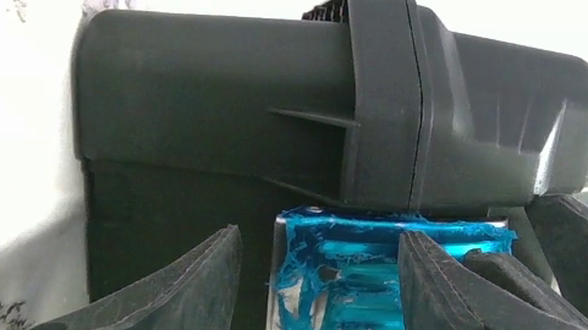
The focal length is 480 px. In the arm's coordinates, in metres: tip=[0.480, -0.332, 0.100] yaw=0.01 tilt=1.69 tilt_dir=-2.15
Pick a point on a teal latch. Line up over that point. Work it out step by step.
Teal latch: pixel (363, 297)
Spot straight below the gripper: (321, 240)
Gap right in the image ≈ -0.005 m (measured in the arm's xy plane; from this camera angle, the point appears right of the landing spot)
Gap up in the image ≈ 0.019 m (measured in the arm's xy plane; from this camera angle, the point appears below the landing spot)
Image right, in the arm's axes = (cos(yaw), sin(yaw)) = (cos(0.01), sin(0.01)) = (1.000, 0.010)
Image up, in the arm's axes = (-sin(yaw), cos(yaw)) = (-0.010, 1.000)
Move = gap right × image right + gap up × image up = -0.005 × (1.000, 0.010) + 0.019 × (-0.010, 1.000) = (-0.005, 0.019) m
Goal = tip + move = (0.480, -0.332) + (-0.005, 0.019) = (0.475, -0.313) m
Distance to move = √((-0.005)² + 0.019²) = 0.01965 m
Lined up already (within 0.02 m)? 0.01965 < 0.02, so yes
